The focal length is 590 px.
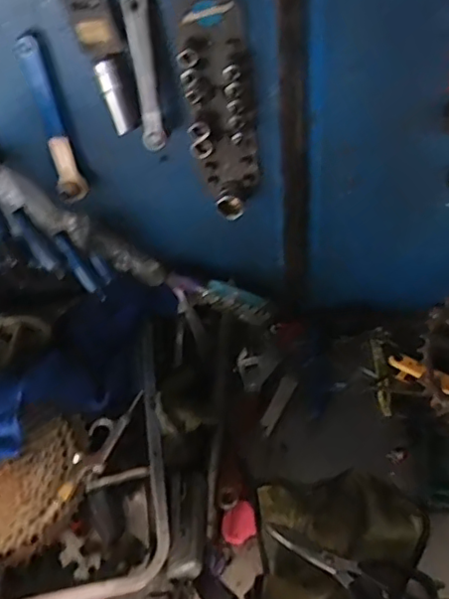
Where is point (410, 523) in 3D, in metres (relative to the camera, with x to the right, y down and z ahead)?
(0.205, 0.244, 0.651)

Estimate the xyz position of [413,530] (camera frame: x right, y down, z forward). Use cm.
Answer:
(20.6, 25.1, 64.5)

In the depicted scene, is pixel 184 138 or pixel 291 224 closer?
pixel 184 138

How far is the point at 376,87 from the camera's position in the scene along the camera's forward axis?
25.15 inches

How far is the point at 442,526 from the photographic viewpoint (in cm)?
71.8

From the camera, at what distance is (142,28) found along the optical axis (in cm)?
56.9

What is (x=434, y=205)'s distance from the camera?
70.5 cm

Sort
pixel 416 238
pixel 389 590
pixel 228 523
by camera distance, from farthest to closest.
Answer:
pixel 416 238, pixel 228 523, pixel 389 590

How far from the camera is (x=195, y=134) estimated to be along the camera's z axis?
0.636 metres

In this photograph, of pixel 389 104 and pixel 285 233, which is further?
pixel 285 233

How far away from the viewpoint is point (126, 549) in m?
0.621

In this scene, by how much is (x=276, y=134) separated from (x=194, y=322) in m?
0.280

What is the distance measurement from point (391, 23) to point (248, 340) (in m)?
0.462

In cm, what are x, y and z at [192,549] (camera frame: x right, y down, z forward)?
(-3.3, 26.1, 63.7)

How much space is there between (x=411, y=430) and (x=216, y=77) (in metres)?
0.478

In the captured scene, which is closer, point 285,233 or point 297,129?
point 297,129

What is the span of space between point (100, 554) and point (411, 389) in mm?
429

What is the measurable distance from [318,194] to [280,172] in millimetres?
77

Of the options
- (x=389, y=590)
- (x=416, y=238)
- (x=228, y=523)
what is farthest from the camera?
(x=416, y=238)

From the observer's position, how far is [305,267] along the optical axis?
796 mm

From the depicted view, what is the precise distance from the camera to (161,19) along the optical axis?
572 millimetres

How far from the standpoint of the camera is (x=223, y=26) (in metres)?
0.571

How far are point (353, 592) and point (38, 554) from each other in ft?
1.037
